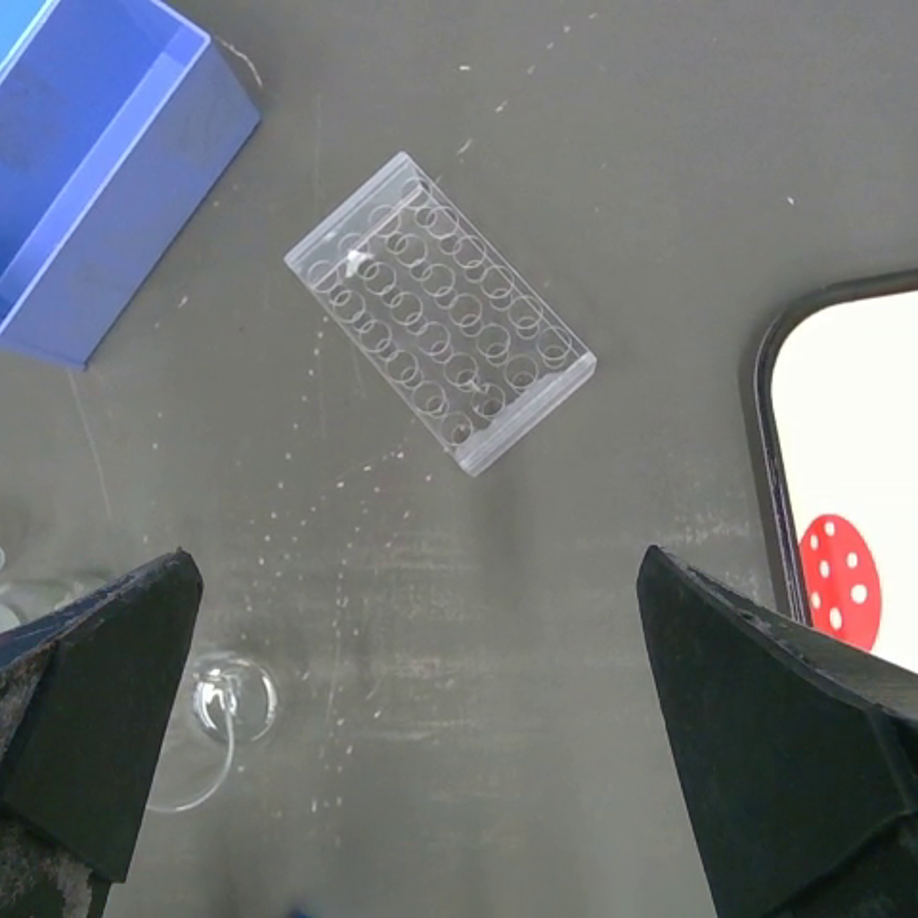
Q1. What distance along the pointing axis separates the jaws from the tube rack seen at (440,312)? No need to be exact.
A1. approximately 21 centimetres

